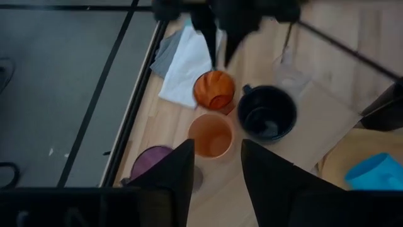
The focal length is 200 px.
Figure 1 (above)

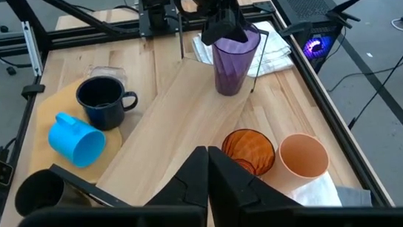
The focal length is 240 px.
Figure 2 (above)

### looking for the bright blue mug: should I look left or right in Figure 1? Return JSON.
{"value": "right"}

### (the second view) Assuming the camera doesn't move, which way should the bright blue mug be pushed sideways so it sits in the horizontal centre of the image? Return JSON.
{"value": "right"}

